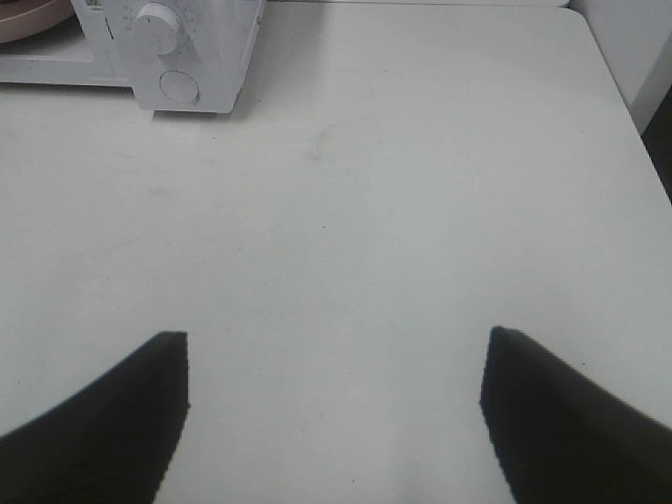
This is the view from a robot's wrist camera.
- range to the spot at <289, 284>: 0.406 m
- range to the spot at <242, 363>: 0.366 m
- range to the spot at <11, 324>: 0.387 m
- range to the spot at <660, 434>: 0.076 m
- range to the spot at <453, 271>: 0.413 m
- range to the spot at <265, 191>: 0.468 m
